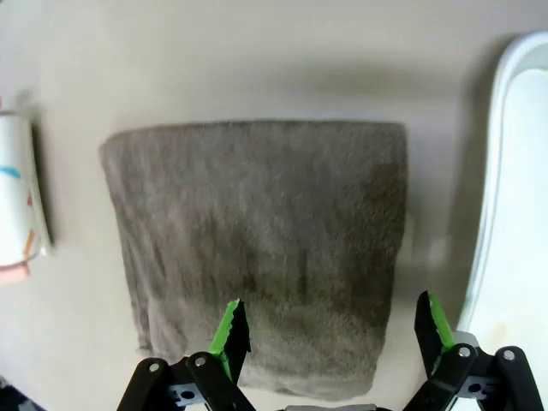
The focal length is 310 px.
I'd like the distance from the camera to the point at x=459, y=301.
0.144 meters
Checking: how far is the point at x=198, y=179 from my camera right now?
0.152 meters
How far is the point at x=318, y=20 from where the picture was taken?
0.127 meters
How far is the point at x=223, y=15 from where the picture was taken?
0.136 meters
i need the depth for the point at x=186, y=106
0.155 meters
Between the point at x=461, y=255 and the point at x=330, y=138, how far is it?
0.090 meters
